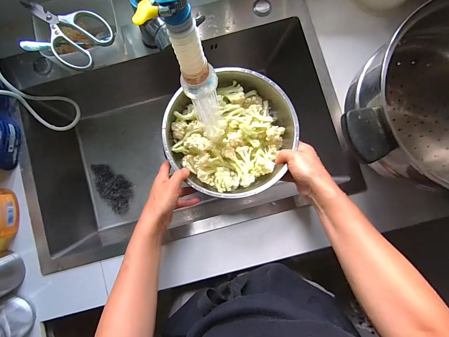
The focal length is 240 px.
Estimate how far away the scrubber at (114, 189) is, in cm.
68.1
